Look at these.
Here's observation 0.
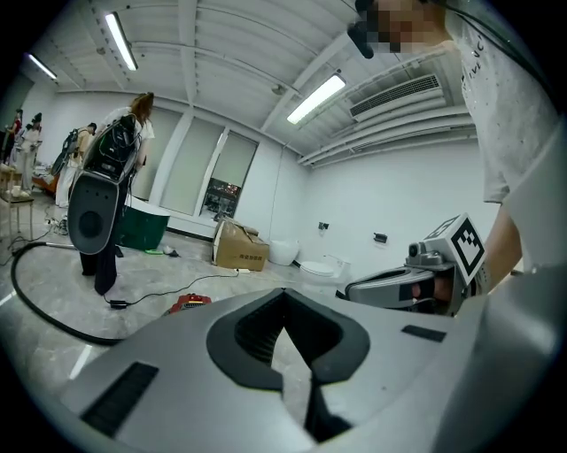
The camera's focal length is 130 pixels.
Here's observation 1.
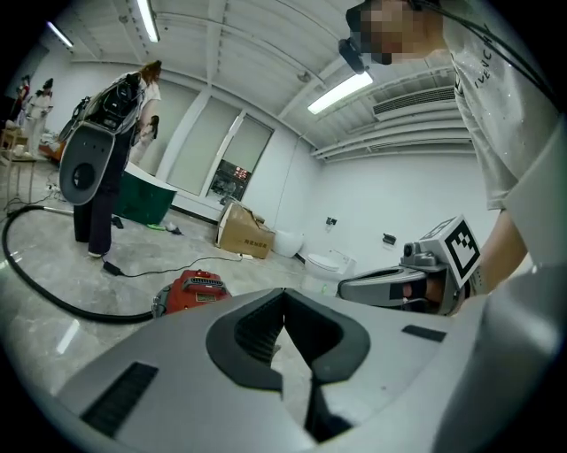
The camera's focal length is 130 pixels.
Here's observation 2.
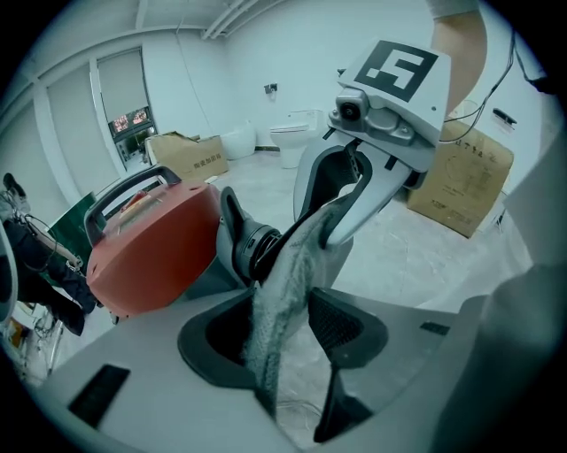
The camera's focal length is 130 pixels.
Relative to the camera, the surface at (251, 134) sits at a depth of 7 feet.
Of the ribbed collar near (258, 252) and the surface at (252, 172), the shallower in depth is the ribbed collar near (258, 252).
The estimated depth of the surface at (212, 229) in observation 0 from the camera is 9 feet.
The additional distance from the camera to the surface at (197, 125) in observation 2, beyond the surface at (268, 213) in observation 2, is 3 feet.
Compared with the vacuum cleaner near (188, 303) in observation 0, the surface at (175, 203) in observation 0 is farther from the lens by 6 feet.
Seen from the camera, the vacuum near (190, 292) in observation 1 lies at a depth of 1 foot.
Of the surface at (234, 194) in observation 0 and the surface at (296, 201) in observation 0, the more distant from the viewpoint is the surface at (296, 201) in observation 0.
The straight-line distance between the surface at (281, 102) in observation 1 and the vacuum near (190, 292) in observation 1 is 11 feet.
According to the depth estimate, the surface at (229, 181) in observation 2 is 4 feet from the camera.
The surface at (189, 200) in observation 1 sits 8 feet from the camera.
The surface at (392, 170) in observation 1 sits 6 feet from the camera.
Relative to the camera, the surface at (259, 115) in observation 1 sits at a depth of 8 feet.
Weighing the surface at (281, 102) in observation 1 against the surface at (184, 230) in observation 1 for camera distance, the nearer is the surface at (184, 230) in observation 1.
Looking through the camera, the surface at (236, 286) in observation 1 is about 4 feet away.
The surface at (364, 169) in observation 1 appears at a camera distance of 7 feet.
